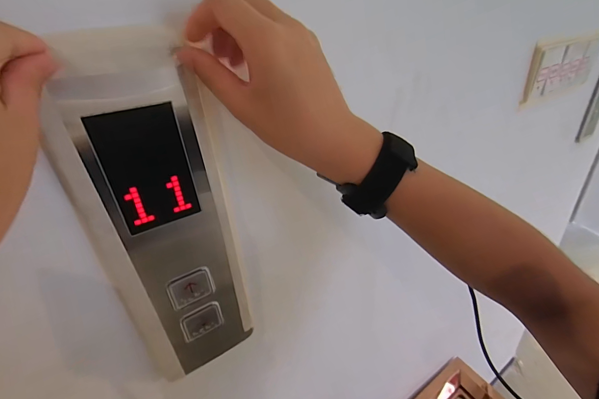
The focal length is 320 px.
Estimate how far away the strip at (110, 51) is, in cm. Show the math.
Endpoints: (52, 53), (180, 40)
True size: about 7.6 cm
Size in the image = sqrt((180 - 52)^2 + (53 - 40)^2) = 129 px
Distance = focal length * true size / size in the image = 320 * 7.6 / 129 = 18.9 cm
